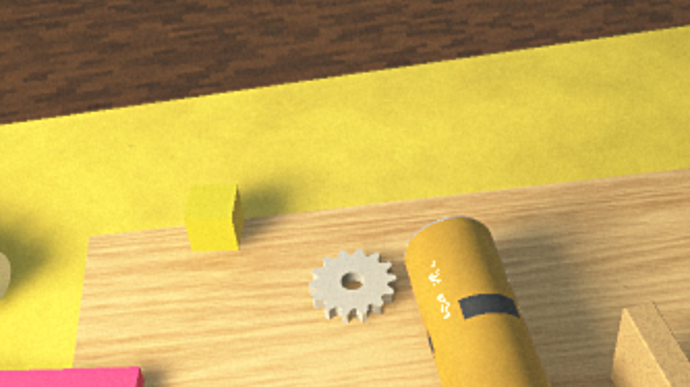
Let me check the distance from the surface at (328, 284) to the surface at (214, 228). 81mm
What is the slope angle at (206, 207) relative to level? 2 degrees
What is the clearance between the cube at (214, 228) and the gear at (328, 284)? 55mm
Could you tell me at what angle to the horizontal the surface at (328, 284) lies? 2 degrees
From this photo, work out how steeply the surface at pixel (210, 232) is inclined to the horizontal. 90 degrees
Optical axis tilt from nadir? 46 degrees
